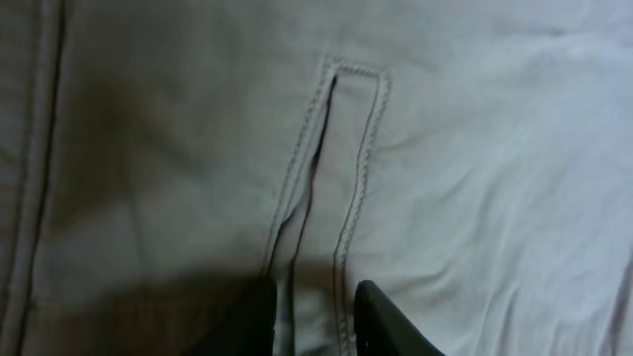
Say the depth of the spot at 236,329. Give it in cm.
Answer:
6.2 cm
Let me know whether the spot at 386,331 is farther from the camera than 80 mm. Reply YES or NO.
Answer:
NO
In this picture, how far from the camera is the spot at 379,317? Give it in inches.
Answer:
2.7 in
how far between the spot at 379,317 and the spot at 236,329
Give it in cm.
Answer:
3.0 cm
